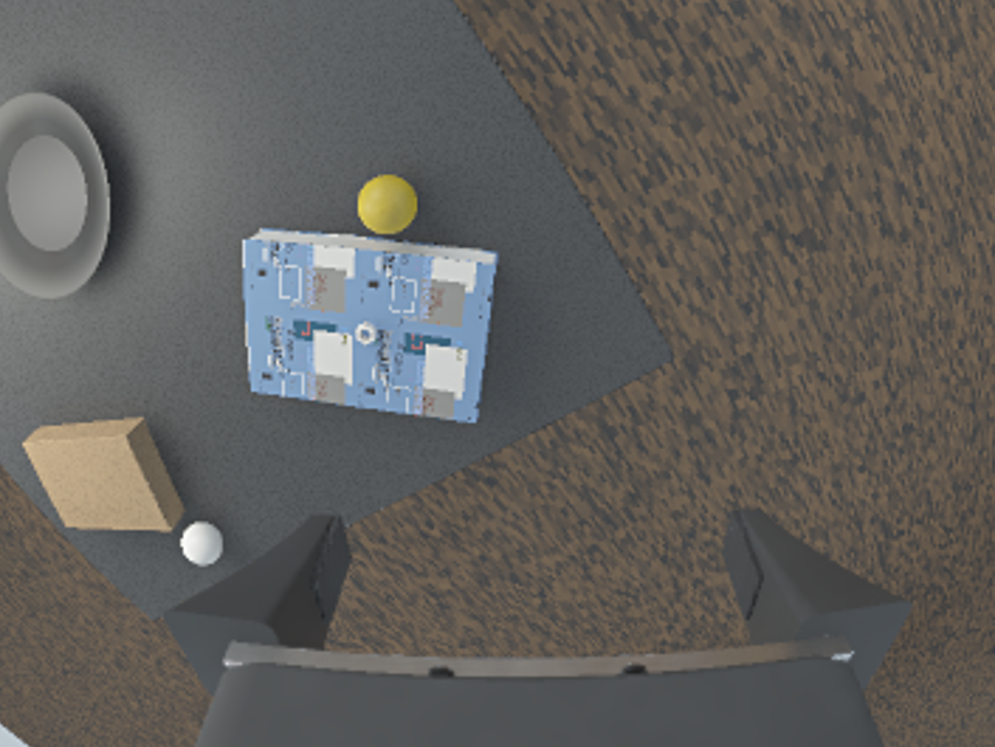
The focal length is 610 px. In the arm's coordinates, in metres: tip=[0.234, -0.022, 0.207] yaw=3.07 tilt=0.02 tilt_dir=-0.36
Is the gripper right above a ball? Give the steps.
Ball: pixel (387, 204)
Spot straight below the gripper: (540, 235)
Offset right in the picture ≈ -0.096 m
Offset up in the picture ≈ 0.032 m
Picture right, in the arm's axes = (cos(yaw), sin(yaw)) = (cos(3.07), sin(3.07)) = (-0.997, 0.072)
Picture up, in the arm's axes = (-sin(yaw), cos(yaw)) = (-0.072, -0.997)
Move = offset right × picture right + offset up × picture up = -0.096 × (-0.997, 0.072) + 0.032 × (-0.072, -0.997) = (0.093, -0.039) m
Target = tip + move = (0.234, -0.022) + (0.093, -0.039) = (0.327, -0.061) m
Distance to move = √(0.093² + (-0.039)²) = 0.101 m
Lined up (within 0.02 m)? 0.101 ≥ 0.02, so no
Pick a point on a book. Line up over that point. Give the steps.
Book: pixel (376, 288)
Spot straight below the gripper: (540, 235)
Offset right in the picture ≈ -0.111 m
Offset up in the picture ≈ -0.026 m
Picture right, in the arm's axes = (cos(yaw), sin(yaw)) = (cos(3.07), sin(3.07)) = (-0.997, 0.072)
Picture up, in the arm's axes = (-sin(yaw), cos(yaw)) = (-0.072, -0.997)
Move = offset right × picture right + offset up × picture up = -0.111 × (-0.997, 0.072) + (-0.026) × (-0.072, -0.997) = (0.113, 0.018) m
Target = tip + move = (0.234, -0.022) + (0.113, 0.018) = (0.347, -0.004) m
Distance to move = √(0.113² + 0.018²) = 0.114 m
Lined up already (within 0.02 m)? 0.114 ≥ 0.02, so no
